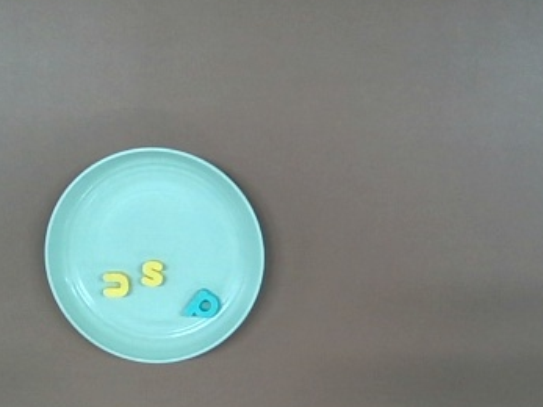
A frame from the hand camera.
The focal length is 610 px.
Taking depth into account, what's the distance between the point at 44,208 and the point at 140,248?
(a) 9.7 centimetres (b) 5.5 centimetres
(a) 9.7 centimetres
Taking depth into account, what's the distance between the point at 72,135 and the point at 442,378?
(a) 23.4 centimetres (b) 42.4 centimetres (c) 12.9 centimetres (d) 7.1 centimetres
(b) 42.4 centimetres
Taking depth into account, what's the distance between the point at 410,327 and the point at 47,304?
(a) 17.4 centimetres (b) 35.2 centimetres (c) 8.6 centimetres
(b) 35.2 centimetres
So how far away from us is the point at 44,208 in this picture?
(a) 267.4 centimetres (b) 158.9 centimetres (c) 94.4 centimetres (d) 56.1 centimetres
(d) 56.1 centimetres
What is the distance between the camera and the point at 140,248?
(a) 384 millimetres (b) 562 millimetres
(b) 562 millimetres
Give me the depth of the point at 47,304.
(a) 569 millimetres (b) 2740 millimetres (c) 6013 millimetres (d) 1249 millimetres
(a) 569 millimetres
